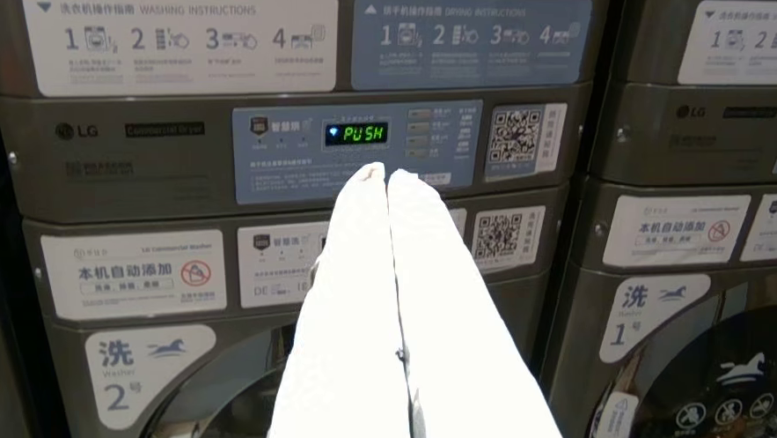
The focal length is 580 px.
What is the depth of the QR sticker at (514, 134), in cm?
71.1
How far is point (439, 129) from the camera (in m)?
0.654
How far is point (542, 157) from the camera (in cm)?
71.8
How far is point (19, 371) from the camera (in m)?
0.718
